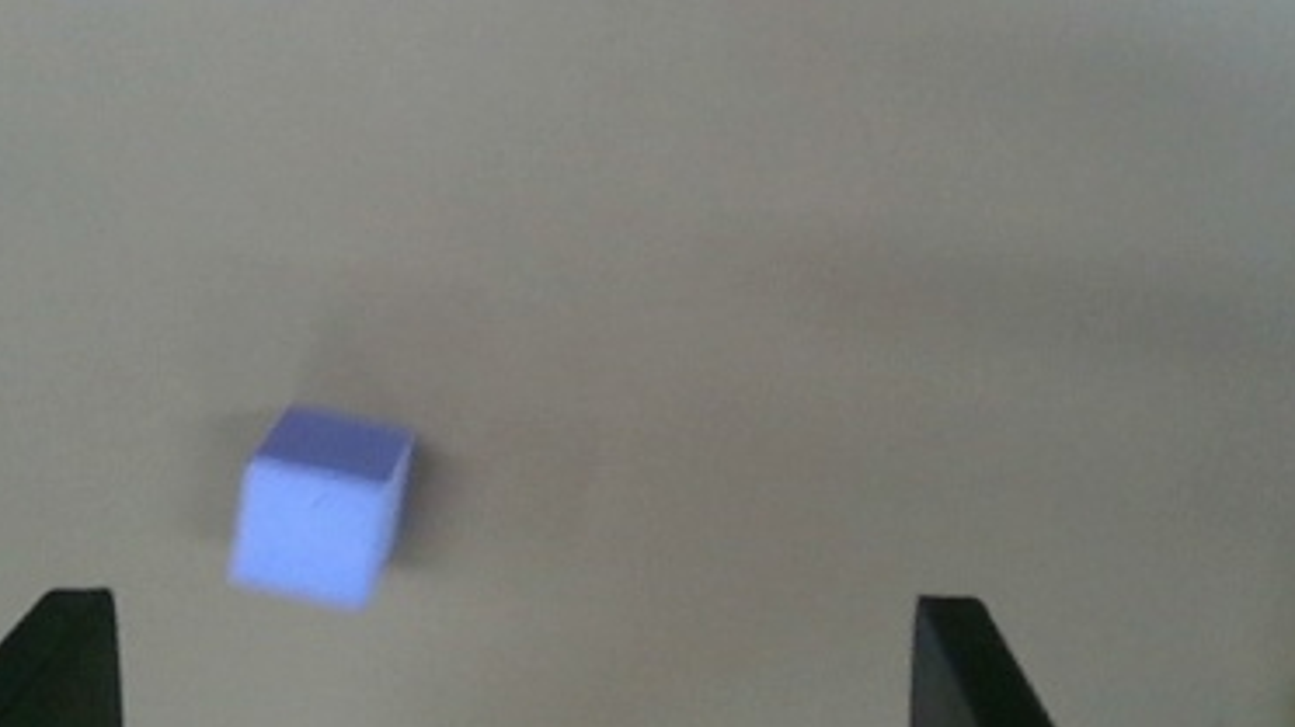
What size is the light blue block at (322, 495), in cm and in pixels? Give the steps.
True span ≈ 8.1 cm
Opposite edges: (303, 595), (338, 414)
Apparent span = √((338 − 303)² + (595 − 414)²) = 184 px
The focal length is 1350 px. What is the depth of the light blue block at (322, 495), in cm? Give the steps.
Depth = focal length × true span / apparent span = 1350 × 8.1 / 184 = 59.4 cm
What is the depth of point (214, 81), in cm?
60.7
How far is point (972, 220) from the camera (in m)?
0.598
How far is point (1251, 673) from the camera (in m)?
0.633
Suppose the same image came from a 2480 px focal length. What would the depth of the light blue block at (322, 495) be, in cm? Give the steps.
Depth = focal length × true span / apparent span = 2480 × 8.1 / 184 = 109.2 cm
